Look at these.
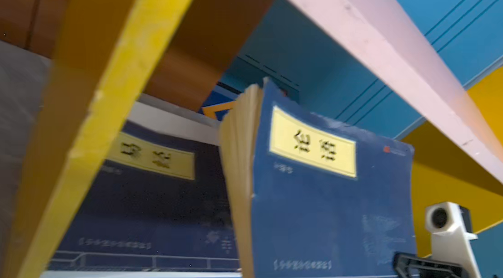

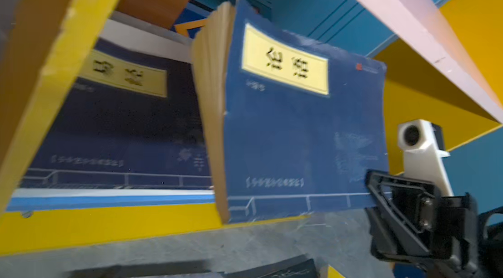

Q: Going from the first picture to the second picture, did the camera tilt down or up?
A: Down.
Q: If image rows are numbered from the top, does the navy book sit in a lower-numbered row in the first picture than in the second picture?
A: No.
